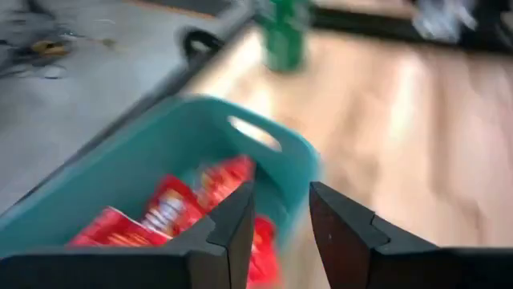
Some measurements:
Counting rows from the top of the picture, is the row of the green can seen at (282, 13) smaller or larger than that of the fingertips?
smaller
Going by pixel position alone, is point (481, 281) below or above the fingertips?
below
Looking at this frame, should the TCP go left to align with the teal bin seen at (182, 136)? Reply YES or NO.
YES
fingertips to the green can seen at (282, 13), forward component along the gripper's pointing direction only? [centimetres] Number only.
25.5
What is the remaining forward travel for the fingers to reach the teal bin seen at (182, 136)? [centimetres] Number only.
13.2
